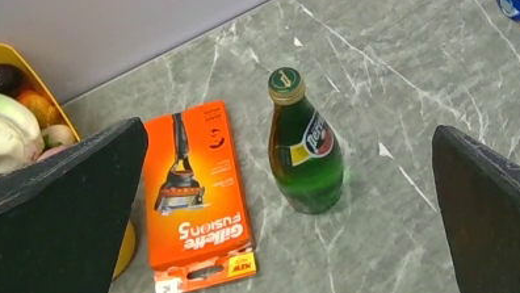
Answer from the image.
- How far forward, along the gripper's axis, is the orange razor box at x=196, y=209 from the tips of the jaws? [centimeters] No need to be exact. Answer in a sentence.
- The approach-axis offset between the TCP and the orange razor box at x=196, y=209 is 14 centimeters.
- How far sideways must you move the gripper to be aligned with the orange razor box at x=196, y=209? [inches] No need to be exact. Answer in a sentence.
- The lateral move that lines the hand up with the orange razor box at x=196, y=209 is 4 inches left.
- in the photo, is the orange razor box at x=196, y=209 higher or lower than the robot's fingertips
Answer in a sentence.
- The orange razor box at x=196, y=209 is lower in the photo.
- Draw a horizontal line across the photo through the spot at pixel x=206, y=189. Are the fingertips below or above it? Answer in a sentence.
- In the photo, the fingertips are above the spot at pixel x=206, y=189.
